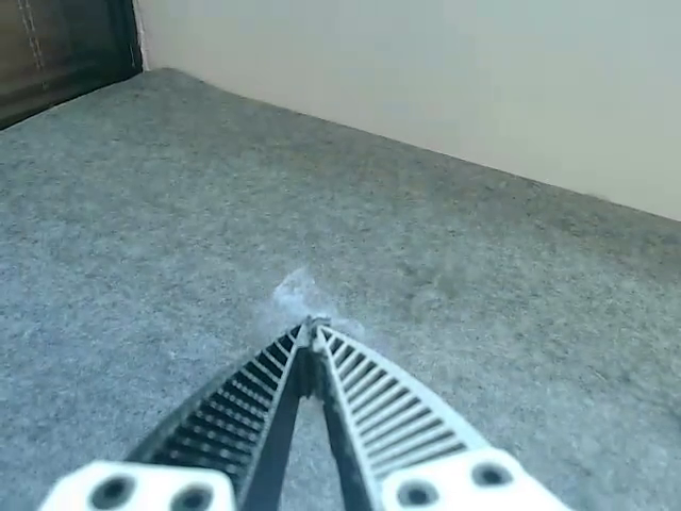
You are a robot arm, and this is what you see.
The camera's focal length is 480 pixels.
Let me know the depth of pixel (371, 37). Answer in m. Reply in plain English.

From where the picture was taken, pixel (371, 37) is about 0.458 metres away.

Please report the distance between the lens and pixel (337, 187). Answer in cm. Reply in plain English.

The z-distance from the camera to pixel (337, 187) is 42.6 centimetres.

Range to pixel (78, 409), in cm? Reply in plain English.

Relative to the camera, pixel (78, 409) sits at a depth of 25.1 centimetres.

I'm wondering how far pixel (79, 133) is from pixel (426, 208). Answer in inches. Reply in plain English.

As the crow flies, pixel (426, 208) to pixel (79, 133) is 13.2 inches.

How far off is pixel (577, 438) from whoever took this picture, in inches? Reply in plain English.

Pixel (577, 438) lies at roughly 10.3 inches from the camera.

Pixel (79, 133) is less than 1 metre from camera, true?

yes

